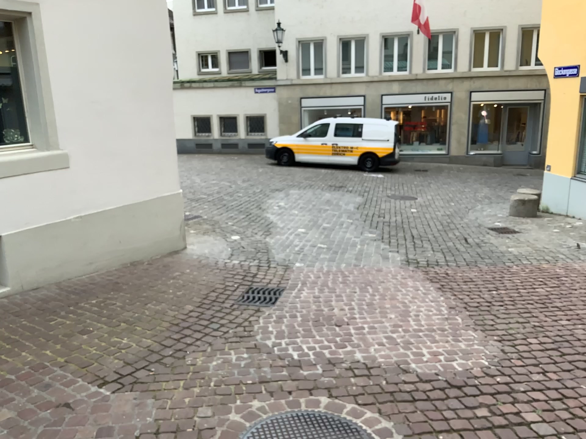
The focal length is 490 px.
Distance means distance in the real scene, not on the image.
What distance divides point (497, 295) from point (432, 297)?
67cm

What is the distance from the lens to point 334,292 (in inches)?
192

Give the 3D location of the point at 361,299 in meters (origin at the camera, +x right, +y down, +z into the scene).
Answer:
(0.70, 0.76, 4.67)

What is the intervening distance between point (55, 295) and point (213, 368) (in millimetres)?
2203

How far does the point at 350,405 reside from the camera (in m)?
2.82

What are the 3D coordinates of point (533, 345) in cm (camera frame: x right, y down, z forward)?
(183, 94, 367)

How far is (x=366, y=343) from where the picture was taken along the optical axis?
12.1 ft

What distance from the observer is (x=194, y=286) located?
4.98m

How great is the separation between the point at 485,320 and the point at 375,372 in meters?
1.48

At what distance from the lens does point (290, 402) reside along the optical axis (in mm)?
2844

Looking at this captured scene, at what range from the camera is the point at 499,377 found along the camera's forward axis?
3158mm

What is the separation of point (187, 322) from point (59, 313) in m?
1.11

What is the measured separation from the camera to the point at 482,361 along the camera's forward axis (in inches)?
133

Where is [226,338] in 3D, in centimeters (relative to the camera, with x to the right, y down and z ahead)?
(-47, 91, 374)

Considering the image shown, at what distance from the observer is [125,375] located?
3152 mm

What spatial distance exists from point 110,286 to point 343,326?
2.43m

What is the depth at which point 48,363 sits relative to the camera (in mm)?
3268

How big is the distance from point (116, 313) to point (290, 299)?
5.11 ft
